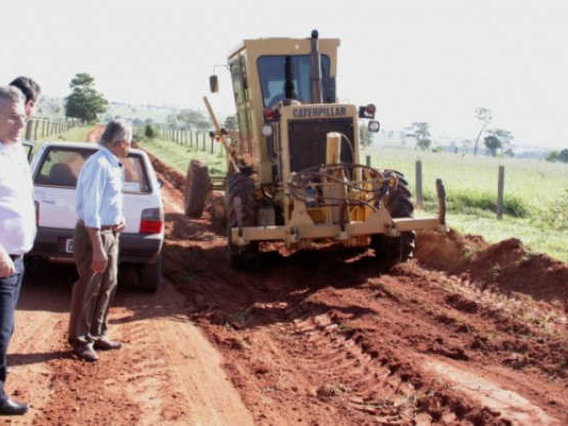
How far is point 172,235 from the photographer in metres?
12.7

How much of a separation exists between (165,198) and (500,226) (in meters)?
8.23

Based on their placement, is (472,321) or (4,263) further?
(472,321)

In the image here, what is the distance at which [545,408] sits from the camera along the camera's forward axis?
5.29 m

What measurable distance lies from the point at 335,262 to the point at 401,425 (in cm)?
548

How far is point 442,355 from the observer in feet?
21.4

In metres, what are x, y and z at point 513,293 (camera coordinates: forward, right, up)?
(8.71, 2.62, -0.92)

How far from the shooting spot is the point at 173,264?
10306 millimetres

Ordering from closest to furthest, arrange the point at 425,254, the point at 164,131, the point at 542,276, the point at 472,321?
the point at 472,321, the point at 542,276, the point at 425,254, the point at 164,131

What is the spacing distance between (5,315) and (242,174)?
6.64 meters

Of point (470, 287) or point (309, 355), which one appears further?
point (470, 287)

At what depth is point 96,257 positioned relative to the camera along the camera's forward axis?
575 cm

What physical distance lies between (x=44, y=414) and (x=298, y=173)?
5.13 m

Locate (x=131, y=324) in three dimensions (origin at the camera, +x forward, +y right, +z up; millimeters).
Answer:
(7275, -1457, -1069)

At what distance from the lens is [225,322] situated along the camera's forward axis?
7.56 meters

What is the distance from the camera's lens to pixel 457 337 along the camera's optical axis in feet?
23.1

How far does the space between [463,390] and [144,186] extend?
14.1ft

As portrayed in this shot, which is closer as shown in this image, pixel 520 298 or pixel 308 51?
pixel 520 298

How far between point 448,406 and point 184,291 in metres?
4.26

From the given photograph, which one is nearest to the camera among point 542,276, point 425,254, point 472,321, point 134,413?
point 134,413

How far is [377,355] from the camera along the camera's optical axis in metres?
6.50

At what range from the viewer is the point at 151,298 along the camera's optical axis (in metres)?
8.43

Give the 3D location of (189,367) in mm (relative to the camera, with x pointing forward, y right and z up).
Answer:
(6047, -751, -1227)
